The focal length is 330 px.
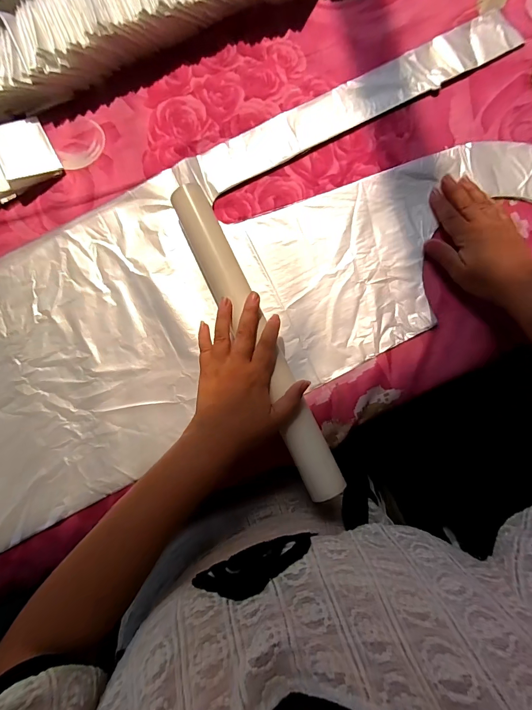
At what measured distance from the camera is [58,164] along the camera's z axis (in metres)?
0.41

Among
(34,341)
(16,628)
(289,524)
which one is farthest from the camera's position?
(34,341)

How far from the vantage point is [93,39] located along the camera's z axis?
1.221ft

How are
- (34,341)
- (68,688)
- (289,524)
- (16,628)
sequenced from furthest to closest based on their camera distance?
(34,341) > (289,524) > (16,628) > (68,688)

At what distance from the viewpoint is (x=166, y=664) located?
0.669ft

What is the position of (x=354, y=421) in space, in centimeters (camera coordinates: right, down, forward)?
(9.8, 7.4, 36.8)

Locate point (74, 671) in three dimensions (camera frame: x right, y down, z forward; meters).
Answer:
(-0.130, 0.215, 0.227)

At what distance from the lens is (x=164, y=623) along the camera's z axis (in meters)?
0.23

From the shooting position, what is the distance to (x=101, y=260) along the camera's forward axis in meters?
0.40

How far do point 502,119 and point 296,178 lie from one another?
0.25 meters

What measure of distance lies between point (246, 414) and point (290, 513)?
0.469ft

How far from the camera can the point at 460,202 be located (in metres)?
0.36

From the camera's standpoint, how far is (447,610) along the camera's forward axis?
0.681 feet

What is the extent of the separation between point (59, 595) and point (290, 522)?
0.21 m

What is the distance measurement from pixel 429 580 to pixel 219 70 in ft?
1.85

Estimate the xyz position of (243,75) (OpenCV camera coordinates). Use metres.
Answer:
(-0.028, -0.343, 0.409)

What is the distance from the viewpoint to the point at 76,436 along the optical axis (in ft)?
1.22

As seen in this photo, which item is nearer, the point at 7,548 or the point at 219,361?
the point at 219,361

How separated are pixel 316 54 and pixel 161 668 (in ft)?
1.99

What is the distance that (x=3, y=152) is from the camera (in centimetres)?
39.7

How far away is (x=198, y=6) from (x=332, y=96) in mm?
185

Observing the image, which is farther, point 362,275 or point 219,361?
point 362,275

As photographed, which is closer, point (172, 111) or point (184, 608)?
point (184, 608)
